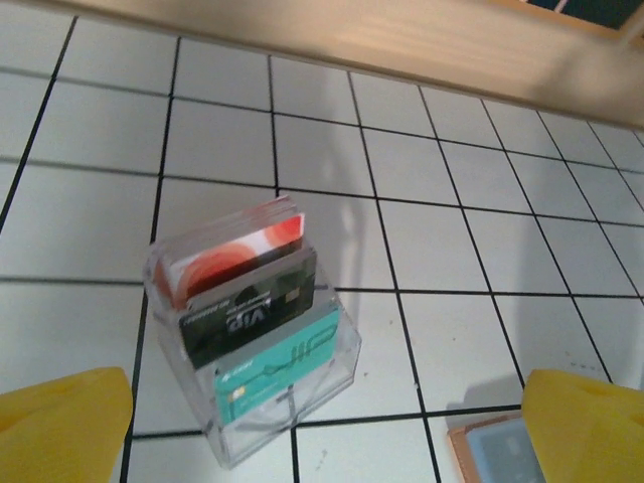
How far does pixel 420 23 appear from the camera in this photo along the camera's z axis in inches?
19.29

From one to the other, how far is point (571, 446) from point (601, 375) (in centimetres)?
35.9

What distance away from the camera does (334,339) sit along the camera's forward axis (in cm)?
27.3

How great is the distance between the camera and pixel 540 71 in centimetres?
57.0

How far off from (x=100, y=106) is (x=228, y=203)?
0.149 meters

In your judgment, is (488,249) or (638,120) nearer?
(488,249)

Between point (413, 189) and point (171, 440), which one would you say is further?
point (413, 189)

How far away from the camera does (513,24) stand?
19.94 inches

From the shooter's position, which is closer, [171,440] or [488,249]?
[171,440]

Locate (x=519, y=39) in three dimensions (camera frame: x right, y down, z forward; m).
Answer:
(0.266, -0.272, 0.524)

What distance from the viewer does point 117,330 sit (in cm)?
26.1

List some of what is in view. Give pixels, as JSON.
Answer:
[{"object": "clear box", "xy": [337, 347]}]

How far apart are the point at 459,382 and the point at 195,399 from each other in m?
0.201

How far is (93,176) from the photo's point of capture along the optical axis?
1.031ft

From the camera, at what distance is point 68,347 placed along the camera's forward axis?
247 mm

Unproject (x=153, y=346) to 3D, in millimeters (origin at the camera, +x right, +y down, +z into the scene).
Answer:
(-110, 68, 262)

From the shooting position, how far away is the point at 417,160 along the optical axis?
0.442m

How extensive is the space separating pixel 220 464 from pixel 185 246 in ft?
0.440
